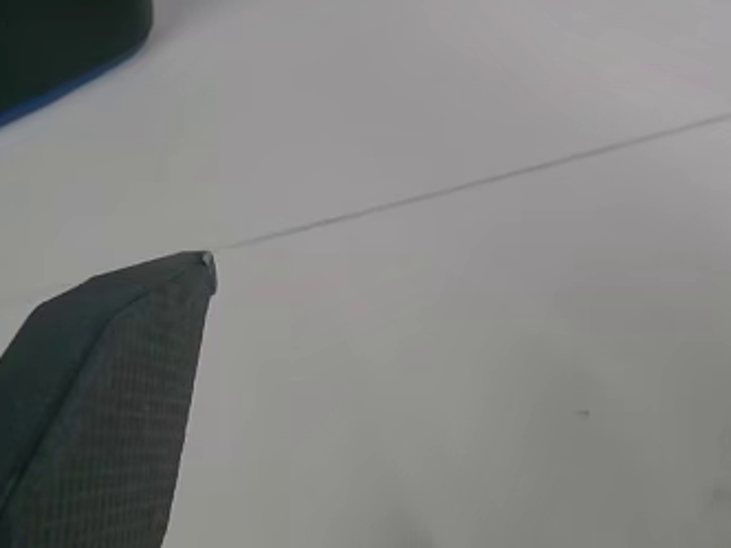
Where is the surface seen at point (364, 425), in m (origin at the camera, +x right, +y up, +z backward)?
(0.000, -0.034, -0.200)

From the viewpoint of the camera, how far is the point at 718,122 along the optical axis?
0.28m

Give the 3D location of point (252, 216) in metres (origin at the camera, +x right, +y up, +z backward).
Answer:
(-0.033, 0.018, -0.267)

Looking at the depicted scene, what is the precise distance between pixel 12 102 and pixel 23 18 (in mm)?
32

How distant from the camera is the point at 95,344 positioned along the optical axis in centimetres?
7.5

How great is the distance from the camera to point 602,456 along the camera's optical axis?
7.24 inches

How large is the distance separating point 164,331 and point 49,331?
1.2 cm

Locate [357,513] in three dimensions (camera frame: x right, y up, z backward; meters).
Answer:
(-0.001, -0.049, -0.184)

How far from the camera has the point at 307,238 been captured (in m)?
0.26

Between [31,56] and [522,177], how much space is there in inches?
7.60

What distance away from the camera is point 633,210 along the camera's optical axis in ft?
0.81

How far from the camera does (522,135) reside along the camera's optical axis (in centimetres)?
28.3

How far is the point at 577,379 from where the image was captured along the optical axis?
20.1cm

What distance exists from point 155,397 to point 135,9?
30.4 cm

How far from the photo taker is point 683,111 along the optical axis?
28.3 cm

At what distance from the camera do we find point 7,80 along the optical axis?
1.084ft
